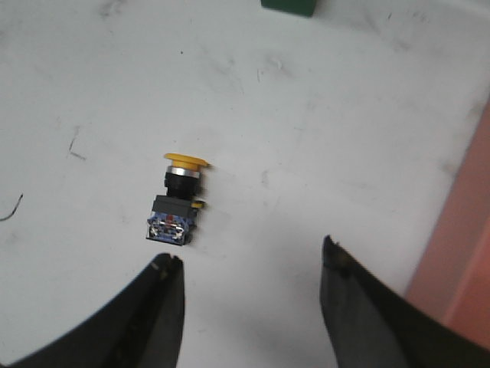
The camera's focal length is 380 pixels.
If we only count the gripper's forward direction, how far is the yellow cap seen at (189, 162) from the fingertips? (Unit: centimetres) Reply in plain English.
Ignoring sideways offset, the yellow cap seen at (189, 162) is ahead of the fingertips along the approach axis by 20.4cm.

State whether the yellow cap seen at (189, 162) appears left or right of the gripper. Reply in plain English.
To reach the yellow cap seen at (189, 162), the hand has to go left.

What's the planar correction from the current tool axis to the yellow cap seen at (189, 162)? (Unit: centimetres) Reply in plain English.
To center the yellow cap seen at (189, 162) on the tool axis, the gripper moves 4.9cm left and 3.1cm down.

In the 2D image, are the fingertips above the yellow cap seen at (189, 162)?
No.

